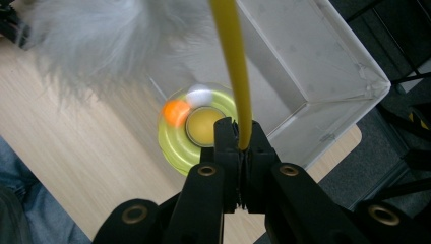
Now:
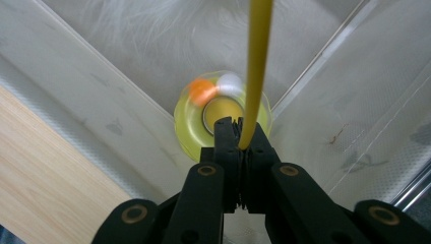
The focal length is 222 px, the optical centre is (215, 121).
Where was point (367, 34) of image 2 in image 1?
[301, 124]
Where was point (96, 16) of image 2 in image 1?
[160, 75]
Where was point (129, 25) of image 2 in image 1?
[179, 85]
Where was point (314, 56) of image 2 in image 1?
[275, 127]
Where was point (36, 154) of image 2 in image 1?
[93, 148]
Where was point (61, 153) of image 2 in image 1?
[111, 151]
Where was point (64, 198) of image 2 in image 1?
[103, 182]
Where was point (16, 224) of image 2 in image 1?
[62, 194]
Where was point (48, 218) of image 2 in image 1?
[87, 194]
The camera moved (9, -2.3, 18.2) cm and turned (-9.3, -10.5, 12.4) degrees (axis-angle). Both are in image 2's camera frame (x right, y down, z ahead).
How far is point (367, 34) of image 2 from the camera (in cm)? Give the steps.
In image 1: (301, 124)
Lens distortion: small
Corrected for the turn = (301, 124) rotated by (9.3, 10.5, -12.4) degrees = (348, 61)
Parallax in y = 61 - 34 = 27 px
Pixels from centre = 61 - 121 = -60 px
Depth = (focal length * move down - pixels from centre * move ahead) / parallax = (222 * (-2.3) - (-60) * 18.2) / 27 = (-510.6 - (-1092)) / 27 = 581.4 / 27 = 21.5 cm
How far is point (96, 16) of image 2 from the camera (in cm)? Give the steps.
In image 1: (160, 75)
Lens distortion: small
Corrected for the turn = (160, 75) rotated by (9.3, 10.5, -12.4) degrees = (188, 47)
Parallax in x = 188 - 96 = 92 px
Pixels from centre = 188 - 215 = -27 px
Depth = (focal length * move right - pixels from centre * move ahead) / parallax = (222 * 9 - (-27) * 18.2) / 92 = (1998 - (-491.4)) / 92 = 2489.4 / 92 = 27.1 cm
